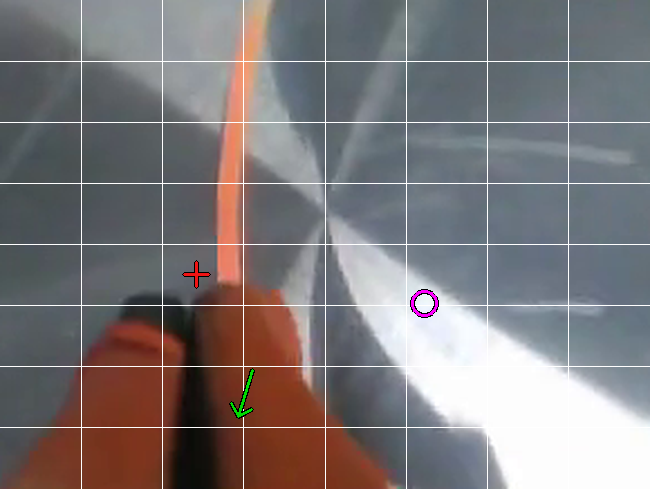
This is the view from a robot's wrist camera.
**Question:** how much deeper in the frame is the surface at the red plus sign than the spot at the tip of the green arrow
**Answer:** roughly 0.173 m

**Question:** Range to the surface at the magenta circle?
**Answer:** roughly 0.264 m

